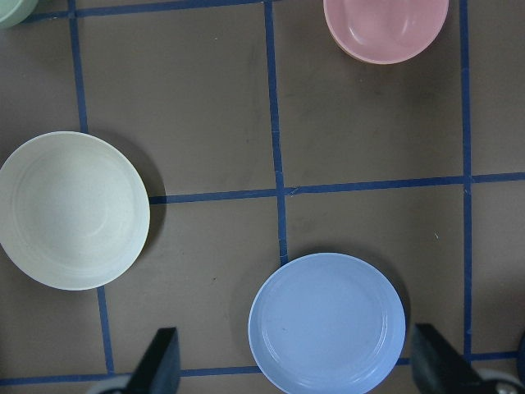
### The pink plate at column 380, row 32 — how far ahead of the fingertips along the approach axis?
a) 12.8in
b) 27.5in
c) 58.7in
a

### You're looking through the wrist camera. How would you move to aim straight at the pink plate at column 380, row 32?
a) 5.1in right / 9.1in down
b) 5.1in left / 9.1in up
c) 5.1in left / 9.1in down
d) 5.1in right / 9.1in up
d

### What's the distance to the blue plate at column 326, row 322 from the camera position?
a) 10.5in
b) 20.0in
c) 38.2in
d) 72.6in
b

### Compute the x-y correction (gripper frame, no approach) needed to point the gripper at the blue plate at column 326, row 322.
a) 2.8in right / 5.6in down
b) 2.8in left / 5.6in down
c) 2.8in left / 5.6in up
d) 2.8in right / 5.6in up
a

